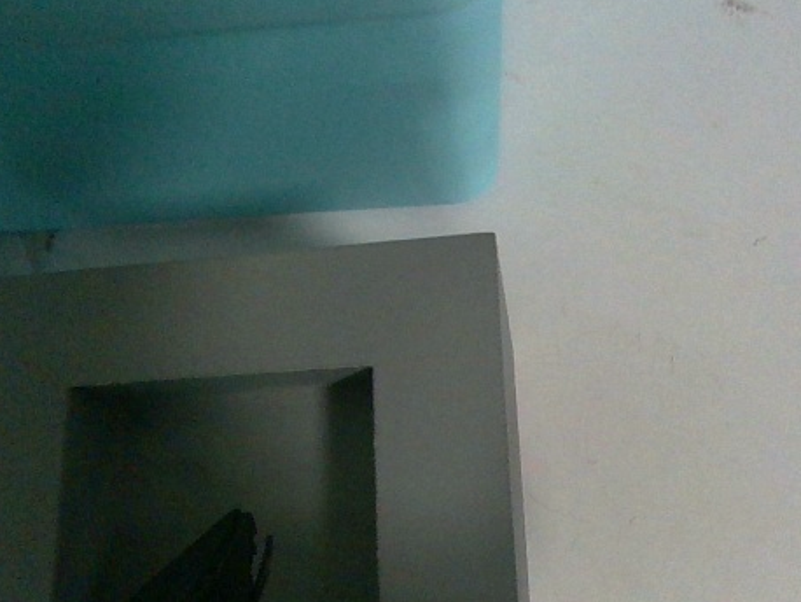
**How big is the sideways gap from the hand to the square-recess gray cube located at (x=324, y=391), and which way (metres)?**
0.029 m to the left

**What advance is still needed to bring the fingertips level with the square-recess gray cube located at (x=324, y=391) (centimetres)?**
2.2 cm

